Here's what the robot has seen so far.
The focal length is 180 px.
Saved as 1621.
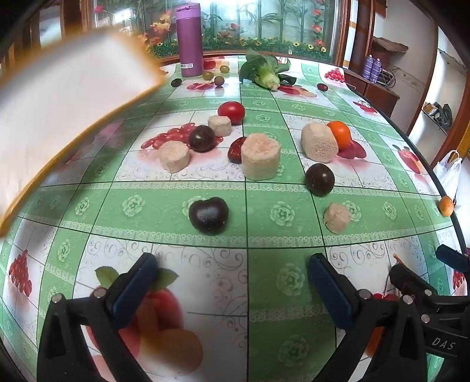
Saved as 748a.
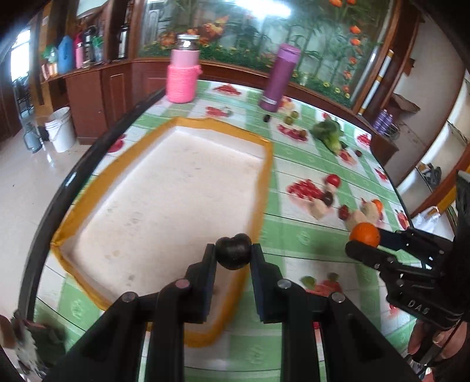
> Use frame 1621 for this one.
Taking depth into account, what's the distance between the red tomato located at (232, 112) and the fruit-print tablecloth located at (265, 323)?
20.5 cm or so.
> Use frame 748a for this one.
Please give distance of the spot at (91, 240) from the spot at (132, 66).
They're about 138.5 cm apart.
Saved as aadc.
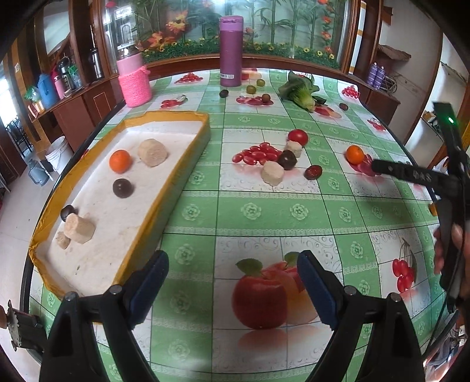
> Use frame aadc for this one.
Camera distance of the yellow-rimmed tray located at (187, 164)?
It's 20.7 cm away.
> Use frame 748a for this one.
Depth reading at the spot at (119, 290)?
14.0 cm.
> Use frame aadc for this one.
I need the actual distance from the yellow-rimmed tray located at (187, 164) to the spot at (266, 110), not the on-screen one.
~24.6 cm
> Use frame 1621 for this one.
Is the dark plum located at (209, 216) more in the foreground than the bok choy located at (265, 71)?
yes
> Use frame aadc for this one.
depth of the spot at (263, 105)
About 36.3 cm from the camera.
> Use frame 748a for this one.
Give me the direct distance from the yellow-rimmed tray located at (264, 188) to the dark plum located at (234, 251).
About 12.2 cm apart.
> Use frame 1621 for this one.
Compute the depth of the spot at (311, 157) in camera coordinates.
Looks like 17.2 cm.
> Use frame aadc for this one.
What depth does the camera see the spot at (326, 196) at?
Looks like 21.9 cm.
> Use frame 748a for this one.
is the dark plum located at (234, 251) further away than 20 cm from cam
no
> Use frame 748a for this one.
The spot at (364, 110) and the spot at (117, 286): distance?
About 197.4 cm apart.
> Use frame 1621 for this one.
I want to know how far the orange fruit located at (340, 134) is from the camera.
The depth is 16.6 cm.
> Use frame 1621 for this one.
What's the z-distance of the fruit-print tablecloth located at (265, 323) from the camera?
The depth is 8.8 cm.
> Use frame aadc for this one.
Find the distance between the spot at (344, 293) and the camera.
I'd say 6.5 cm.
